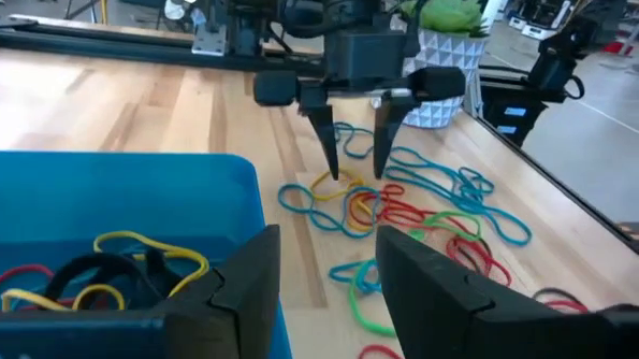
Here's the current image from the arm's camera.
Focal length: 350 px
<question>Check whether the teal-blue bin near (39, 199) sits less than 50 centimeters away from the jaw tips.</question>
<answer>Yep</answer>
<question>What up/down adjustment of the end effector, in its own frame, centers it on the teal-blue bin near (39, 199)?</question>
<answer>Down by 3.2 centimeters</answer>
